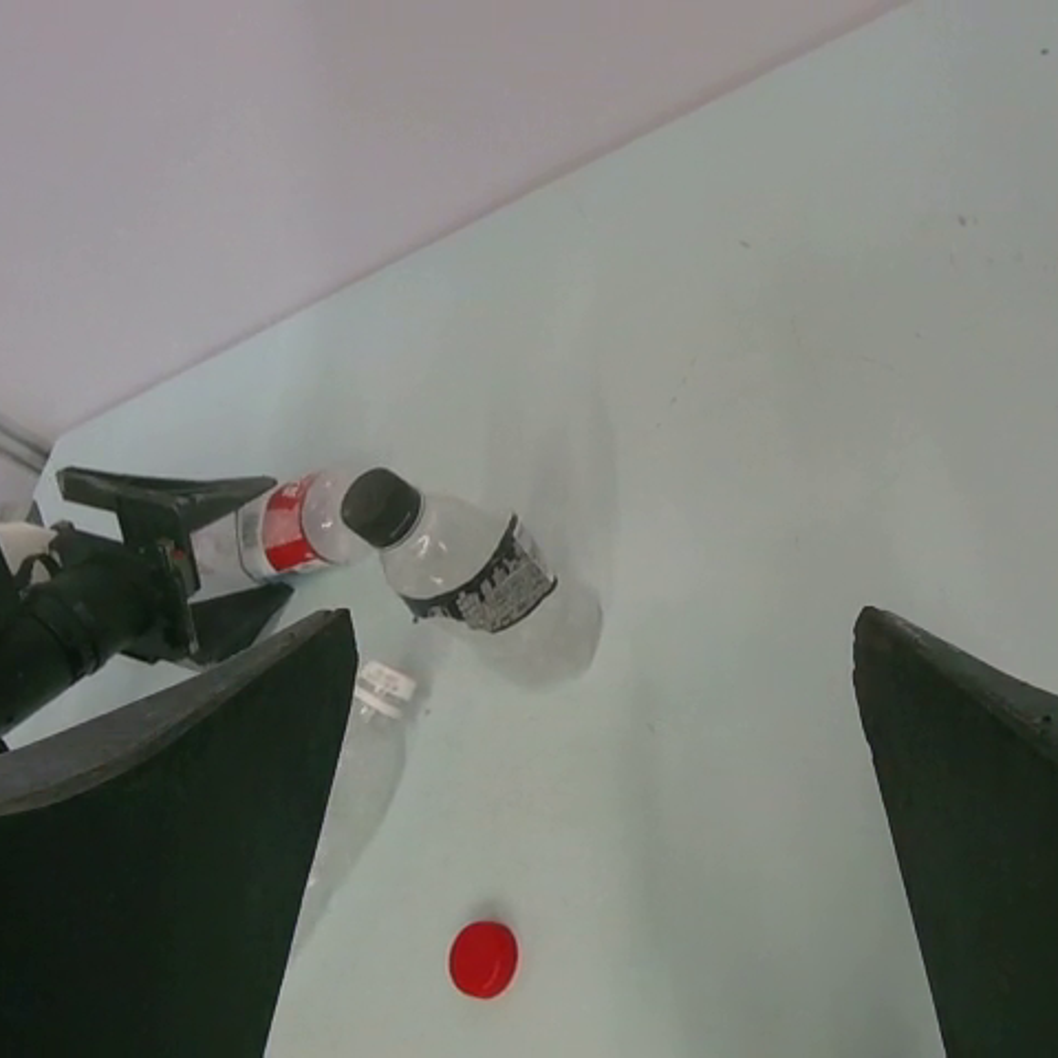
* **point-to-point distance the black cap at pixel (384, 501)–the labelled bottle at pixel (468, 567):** 46 mm
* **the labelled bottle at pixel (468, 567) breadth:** 58 mm
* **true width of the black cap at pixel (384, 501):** 31 mm
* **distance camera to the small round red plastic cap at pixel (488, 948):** 390 mm
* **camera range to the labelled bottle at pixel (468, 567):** 371 mm
